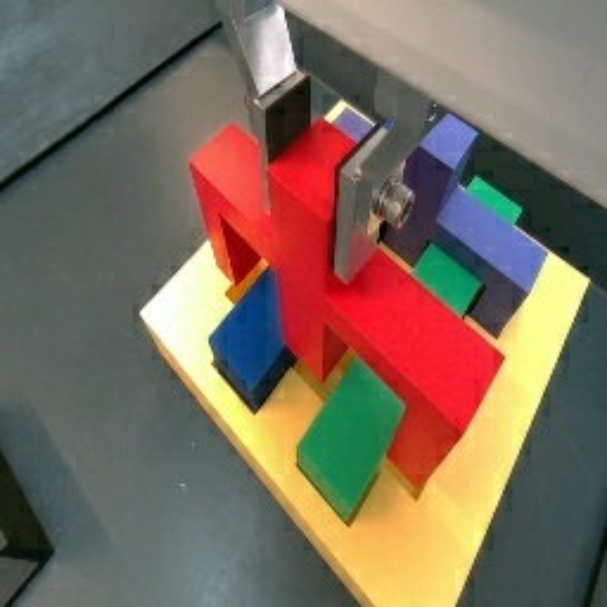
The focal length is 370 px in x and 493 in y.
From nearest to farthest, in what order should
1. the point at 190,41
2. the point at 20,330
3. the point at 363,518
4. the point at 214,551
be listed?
the point at 363,518 → the point at 214,551 → the point at 20,330 → the point at 190,41

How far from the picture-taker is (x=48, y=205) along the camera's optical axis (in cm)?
35.9

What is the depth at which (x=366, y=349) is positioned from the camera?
0.16 meters

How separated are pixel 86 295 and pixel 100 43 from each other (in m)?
0.23

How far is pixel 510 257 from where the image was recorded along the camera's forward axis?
8.77 inches

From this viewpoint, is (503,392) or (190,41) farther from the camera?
(190,41)

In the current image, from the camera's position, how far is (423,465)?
0.18 metres

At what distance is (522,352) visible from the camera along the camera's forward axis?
24.6 cm

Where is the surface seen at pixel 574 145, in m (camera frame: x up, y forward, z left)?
(0.019, 0.058, -0.044)

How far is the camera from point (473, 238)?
0.23 meters

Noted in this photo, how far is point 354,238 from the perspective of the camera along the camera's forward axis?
0.13 m

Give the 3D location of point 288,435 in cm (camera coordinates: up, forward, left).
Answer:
(-5.9, 22.2, 0.5)

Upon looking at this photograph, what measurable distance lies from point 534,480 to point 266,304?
0.22m

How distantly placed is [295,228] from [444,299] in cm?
12.3

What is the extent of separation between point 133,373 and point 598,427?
363 millimetres

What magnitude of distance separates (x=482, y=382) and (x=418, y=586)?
10.3cm

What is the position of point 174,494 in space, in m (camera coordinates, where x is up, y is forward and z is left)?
(-0.101, 0.259, 0.086)

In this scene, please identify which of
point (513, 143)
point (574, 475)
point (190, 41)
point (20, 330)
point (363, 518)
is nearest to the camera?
point (513, 143)

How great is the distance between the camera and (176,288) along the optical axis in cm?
26.1

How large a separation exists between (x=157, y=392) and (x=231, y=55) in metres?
0.33

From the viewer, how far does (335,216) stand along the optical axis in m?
0.13

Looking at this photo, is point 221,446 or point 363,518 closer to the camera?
point 363,518

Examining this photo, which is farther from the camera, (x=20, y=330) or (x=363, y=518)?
(x=20, y=330)
